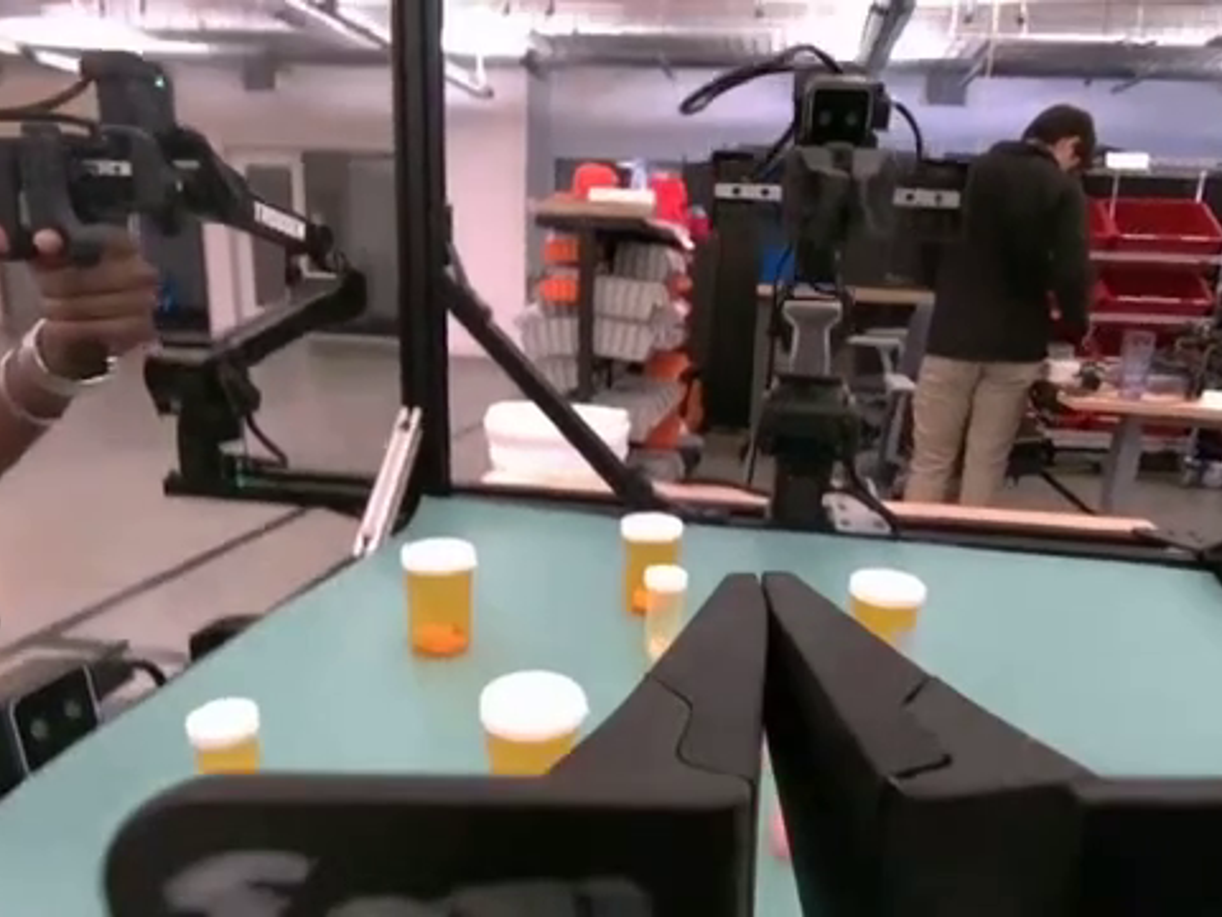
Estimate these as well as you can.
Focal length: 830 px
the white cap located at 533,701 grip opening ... 4.5 cm.
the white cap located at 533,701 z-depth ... 35.5 cm.
